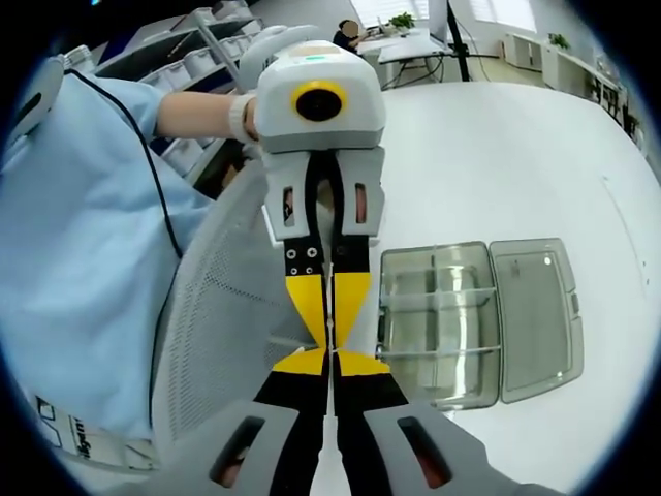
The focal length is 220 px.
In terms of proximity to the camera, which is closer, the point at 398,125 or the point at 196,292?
the point at 196,292

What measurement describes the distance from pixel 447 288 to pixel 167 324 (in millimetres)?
309

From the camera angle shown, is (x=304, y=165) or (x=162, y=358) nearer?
(x=304, y=165)

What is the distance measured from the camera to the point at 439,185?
0.295 meters

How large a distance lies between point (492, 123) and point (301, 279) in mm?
507

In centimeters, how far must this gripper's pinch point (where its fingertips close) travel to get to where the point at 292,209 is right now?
9.2

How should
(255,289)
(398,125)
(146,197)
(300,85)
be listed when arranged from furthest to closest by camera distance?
1. (398,125)
2. (255,289)
3. (146,197)
4. (300,85)

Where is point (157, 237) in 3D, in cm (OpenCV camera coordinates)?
(-18.5, -1.7, 17.9)

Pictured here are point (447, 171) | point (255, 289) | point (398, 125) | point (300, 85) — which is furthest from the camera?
point (398, 125)

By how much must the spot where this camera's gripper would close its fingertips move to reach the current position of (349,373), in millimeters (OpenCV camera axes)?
(4, -12, -44)

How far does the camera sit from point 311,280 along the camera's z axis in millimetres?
121

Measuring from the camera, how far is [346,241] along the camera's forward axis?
0.410 feet

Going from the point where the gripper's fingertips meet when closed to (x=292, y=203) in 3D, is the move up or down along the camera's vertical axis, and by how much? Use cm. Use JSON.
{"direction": "up", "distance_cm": 9.2}

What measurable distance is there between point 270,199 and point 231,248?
0.148 m

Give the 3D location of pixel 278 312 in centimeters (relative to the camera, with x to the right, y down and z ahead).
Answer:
(-7.0, 7.9, 27.8)

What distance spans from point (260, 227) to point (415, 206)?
8.59 inches

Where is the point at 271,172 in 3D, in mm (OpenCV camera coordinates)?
(-39, -52, 131)

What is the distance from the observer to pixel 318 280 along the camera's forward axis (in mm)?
121

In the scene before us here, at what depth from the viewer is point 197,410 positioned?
5.98 inches

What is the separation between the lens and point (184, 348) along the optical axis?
18.0cm

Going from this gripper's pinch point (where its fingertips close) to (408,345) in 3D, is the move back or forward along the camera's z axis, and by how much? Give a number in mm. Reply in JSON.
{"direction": "forward", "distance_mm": 83}

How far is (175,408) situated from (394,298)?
10.79 inches

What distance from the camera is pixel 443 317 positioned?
207 mm

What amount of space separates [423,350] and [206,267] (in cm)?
25.7

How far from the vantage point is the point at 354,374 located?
0.262ft

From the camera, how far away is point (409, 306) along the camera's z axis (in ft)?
0.754
